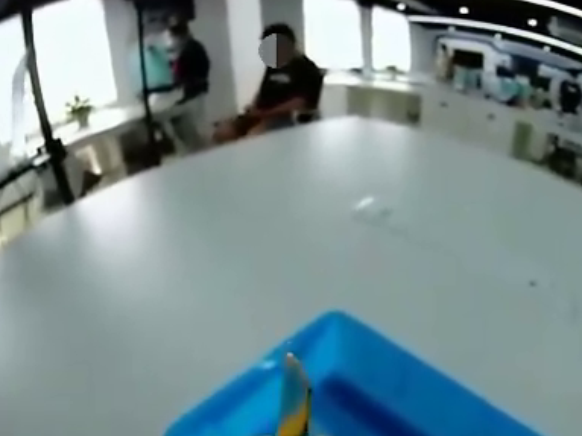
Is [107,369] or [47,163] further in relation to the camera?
[47,163]

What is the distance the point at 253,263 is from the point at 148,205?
10.04 inches

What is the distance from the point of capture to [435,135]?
0.818 metres

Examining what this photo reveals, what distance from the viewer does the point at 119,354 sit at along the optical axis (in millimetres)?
220

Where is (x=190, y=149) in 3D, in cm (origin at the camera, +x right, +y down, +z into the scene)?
(-66.3, -47.6, 206.2)

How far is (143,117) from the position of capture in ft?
5.531

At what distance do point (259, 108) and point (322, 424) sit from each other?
76.00 inches

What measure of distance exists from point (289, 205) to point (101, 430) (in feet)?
1.139

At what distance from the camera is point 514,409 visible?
0.504 ft

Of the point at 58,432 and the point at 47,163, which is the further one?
the point at 47,163

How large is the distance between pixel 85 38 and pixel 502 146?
3.789 metres

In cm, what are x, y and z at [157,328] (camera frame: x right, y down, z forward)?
(-11.5, 9.1, 24.5)

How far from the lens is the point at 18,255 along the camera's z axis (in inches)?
15.28

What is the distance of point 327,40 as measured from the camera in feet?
12.706

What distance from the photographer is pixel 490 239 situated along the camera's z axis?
0.347 metres

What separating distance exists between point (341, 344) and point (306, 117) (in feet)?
6.313

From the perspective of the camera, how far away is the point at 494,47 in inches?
138.93

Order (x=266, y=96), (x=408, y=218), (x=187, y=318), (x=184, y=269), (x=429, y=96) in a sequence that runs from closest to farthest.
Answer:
1. (x=187, y=318)
2. (x=184, y=269)
3. (x=408, y=218)
4. (x=266, y=96)
5. (x=429, y=96)

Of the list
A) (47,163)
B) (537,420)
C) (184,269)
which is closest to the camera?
(537,420)

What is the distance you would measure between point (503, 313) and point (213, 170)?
1.724 feet

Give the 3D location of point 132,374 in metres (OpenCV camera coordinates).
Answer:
(-0.122, 0.114, 0.202)

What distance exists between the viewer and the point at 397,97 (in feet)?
9.276
